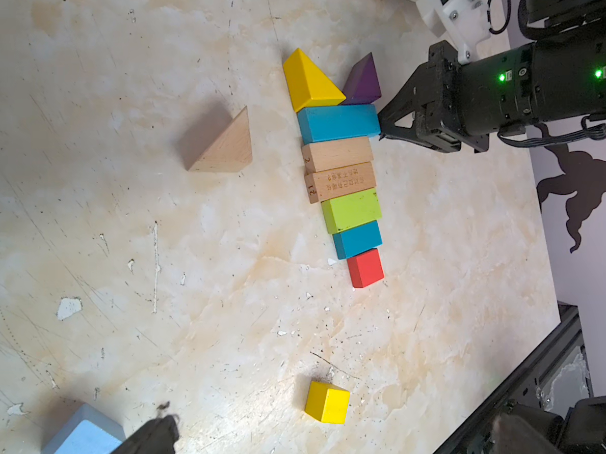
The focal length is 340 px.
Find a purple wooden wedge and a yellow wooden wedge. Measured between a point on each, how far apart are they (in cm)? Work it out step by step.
Purple wooden wedge: pixel (363, 79), depth ≈ 33.0 cm
Yellow wooden wedge: pixel (309, 79), depth ≈ 28.9 cm
Difference in the image plane ≈ 5.4 cm
Depth difference = 33.0 - 28.9 = 4.1 cm
Total distance = √(difference in the image plane² + depth difference²) = √(5.4² + 4.1²) = 6.8 cm
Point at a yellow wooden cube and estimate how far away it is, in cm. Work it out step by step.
Location: (327, 401)
Edges: (307, 399), (348, 408)
Apparent size = √((348 - 307)² + (408 - 399)²) = 42 px
Real size ≈ 3.5 cm
Distance from the camera = focal length · real size / apparent size = 340 · 3.5 / 42 = 28.3 cm
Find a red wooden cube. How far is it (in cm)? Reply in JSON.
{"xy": [365, 268], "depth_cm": 33.0}
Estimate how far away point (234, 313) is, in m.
0.265
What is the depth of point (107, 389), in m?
0.214
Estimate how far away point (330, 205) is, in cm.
31.2
